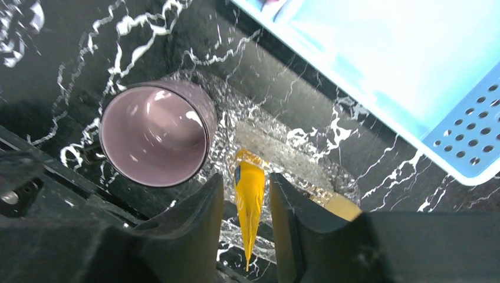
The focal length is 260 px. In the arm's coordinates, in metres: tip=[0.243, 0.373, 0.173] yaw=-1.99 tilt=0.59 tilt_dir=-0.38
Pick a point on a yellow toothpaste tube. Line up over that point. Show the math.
Yellow toothpaste tube: pixel (250, 201)
Going straight down, the gripper lands at: (245, 123)
Offset right in the image ≈ 0.007 m
Offset up in the image ≈ -0.033 m
Image right, in the arm's axes = (cos(yaw), sin(yaw)) = (cos(-1.99), sin(-1.99)) = (-0.407, -0.913)
Image up, in the arm's axes = (-sin(yaw), cos(yaw)) = (0.913, -0.407)
Move = offset right · image right + offset up · image up = 0.007 · (-0.407, -0.913) + (-0.033) · (0.913, -0.407) = (-0.033, 0.007) m
Goal = tip + move = (0.243, 0.373) + (-0.033, 0.007) = (0.210, 0.380) m
Length of the move = √((-0.033)² + 0.007²) = 0.034 m
Lined up to begin with (within 0.02 m)? 0.034 ≥ 0.02, so no
